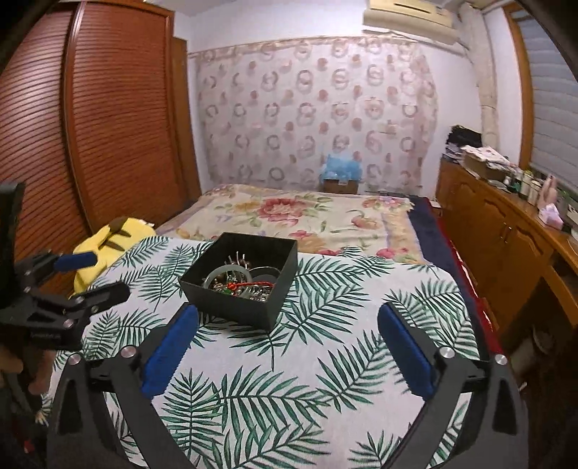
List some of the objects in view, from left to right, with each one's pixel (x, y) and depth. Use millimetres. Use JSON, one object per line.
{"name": "yellow plush toy", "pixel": [115, 238], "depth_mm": 616}
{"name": "silver bangle", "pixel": [221, 270], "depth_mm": 315}
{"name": "silver bangle", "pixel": [255, 272], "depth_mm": 346}
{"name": "patterned curtain", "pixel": [272, 114], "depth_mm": 1825}
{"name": "black box", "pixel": [281, 253], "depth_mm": 341}
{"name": "floral blanket", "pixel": [323, 223], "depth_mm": 1094}
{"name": "floral blanket", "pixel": [323, 389], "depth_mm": 193}
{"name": "cardboard box", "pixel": [330, 186], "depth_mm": 1839}
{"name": "blue plastic bag", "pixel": [344, 170], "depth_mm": 1903}

